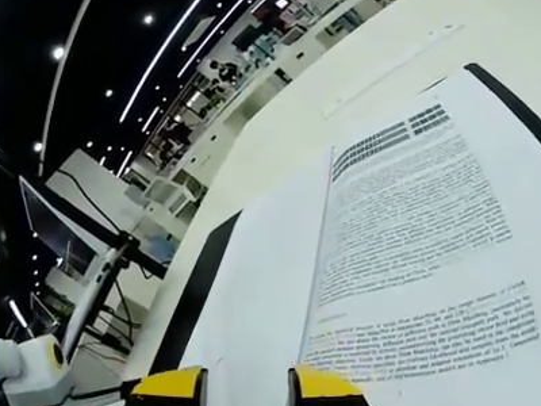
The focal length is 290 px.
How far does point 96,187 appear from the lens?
161.72 inches

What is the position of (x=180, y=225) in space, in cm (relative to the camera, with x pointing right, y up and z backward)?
(-113.1, -26.7, -348.0)

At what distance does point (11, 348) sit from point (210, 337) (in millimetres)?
204

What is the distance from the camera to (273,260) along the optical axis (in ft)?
0.89

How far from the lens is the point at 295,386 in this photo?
8.6 centimetres

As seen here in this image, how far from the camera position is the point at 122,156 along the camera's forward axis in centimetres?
512.9

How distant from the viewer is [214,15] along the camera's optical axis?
514.7 cm

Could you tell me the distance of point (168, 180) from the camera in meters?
3.19

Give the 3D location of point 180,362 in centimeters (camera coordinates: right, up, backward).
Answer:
(-10.3, -18.4, -28.4)

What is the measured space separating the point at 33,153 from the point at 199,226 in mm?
4298

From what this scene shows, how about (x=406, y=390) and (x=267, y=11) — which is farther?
(x=267, y=11)

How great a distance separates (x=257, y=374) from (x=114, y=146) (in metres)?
5.90

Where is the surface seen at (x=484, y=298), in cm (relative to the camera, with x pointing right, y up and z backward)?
(9.8, -3.7, -9.7)

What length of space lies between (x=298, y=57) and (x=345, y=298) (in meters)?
2.31

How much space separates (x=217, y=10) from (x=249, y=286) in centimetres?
658.8

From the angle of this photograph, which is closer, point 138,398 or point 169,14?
point 138,398

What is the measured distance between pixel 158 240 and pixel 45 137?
2.34m

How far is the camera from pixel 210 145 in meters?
2.71

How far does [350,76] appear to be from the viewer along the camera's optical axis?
49.6 cm

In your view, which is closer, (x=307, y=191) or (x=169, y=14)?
(x=307, y=191)

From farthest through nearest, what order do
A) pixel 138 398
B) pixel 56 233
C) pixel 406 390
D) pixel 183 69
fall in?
pixel 183 69 > pixel 56 233 > pixel 406 390 > pixel 138 398

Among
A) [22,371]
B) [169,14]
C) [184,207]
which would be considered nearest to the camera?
[22,371]

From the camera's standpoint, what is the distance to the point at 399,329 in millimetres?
123
